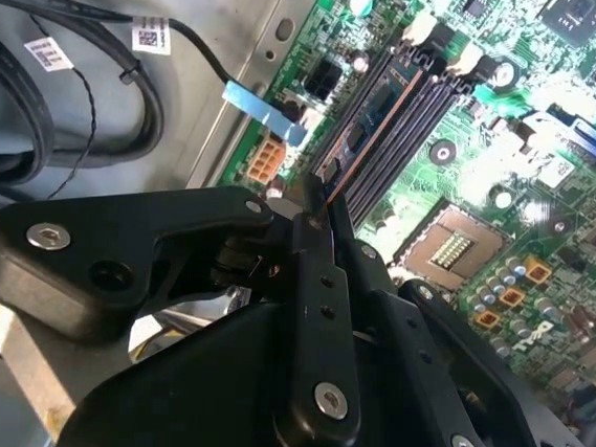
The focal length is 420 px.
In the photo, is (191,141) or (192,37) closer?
(192,37)

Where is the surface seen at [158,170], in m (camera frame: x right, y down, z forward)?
(-0.069, -0.026, 0.204)

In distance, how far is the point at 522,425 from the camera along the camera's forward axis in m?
0.08

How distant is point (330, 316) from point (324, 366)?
16mm

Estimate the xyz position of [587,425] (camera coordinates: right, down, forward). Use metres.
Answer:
(0.147, 0.103, 0.210)

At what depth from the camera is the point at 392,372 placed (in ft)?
0.26

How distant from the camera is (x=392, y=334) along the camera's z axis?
0.284 ft

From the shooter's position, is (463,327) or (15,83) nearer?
(463,327)

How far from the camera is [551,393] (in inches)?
10.20

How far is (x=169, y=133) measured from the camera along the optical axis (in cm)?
19.5

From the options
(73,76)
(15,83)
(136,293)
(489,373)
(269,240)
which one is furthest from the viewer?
(73,76)

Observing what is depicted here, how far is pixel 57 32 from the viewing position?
0.544ft

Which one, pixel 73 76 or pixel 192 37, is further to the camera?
pixel 73 76

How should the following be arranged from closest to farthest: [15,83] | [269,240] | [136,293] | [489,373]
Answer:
1. [136,293]
2. [489,373]
3. [269,240]
4. [15,83]

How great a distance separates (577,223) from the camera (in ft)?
0.66

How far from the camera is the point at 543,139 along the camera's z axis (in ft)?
0.58

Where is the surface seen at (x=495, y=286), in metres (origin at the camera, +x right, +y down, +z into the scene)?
(0.105, 0.033, 0.218)

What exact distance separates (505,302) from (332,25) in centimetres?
16.9

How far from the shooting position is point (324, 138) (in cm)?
17.6

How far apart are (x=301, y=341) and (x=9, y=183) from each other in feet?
0.56

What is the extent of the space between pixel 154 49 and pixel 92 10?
0.087 feet

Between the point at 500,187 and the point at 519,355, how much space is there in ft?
0.39

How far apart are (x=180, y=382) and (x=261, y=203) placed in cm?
6.2
